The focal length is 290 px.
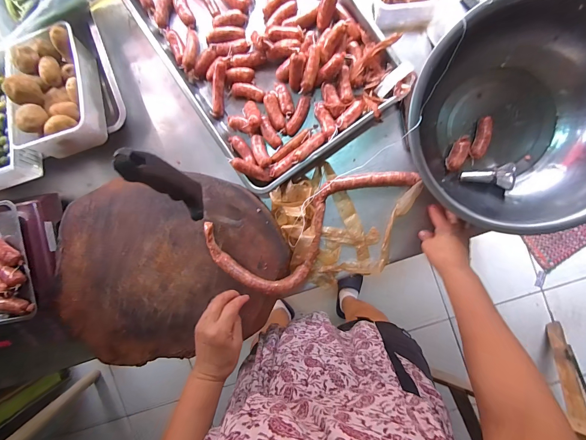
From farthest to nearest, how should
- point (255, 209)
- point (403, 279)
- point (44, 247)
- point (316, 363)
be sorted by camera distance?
point (403, 279) > point (44, 247) > point (255, 209) > point (316, 363)

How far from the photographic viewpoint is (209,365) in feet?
1.42

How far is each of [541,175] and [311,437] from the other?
62.6 cm

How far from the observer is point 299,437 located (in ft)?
0.86

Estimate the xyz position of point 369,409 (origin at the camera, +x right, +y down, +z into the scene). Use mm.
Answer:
(82, 203, 307)

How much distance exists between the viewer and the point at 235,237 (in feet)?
1.82

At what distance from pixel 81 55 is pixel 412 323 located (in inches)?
54.32

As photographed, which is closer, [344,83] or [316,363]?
[316,363]

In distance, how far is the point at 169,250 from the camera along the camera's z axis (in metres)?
0.56

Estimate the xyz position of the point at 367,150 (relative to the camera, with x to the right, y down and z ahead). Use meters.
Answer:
(0.161, -0.149, 0.616)

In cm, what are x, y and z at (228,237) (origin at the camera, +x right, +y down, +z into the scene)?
(-12.4, 3.4, 55.5)

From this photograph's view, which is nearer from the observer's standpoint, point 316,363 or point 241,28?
point 316,363

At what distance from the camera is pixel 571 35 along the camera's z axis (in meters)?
0.49

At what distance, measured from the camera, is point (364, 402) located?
32.4 centimetres

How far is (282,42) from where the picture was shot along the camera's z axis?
0.57 meters

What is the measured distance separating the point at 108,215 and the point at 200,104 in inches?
11.72

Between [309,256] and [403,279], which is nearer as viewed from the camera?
[309,256]

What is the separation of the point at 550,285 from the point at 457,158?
3.555 feet

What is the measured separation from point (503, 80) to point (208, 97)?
0.60m

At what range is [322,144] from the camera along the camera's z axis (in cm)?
60.0

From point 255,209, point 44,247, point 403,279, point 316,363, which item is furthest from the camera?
point 403,279

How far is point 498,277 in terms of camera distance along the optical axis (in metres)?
1.24

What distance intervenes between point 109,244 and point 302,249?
383mm
